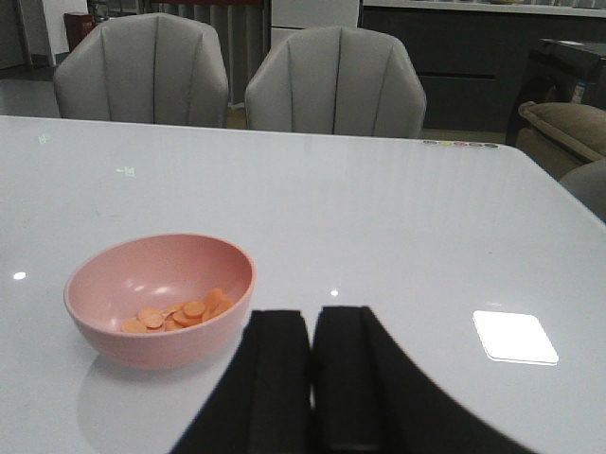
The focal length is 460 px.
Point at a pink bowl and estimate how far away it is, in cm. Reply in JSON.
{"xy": [161, 270], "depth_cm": 40.9}
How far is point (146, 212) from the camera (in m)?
0.575
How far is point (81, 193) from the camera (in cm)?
61.6
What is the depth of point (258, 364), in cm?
9.1
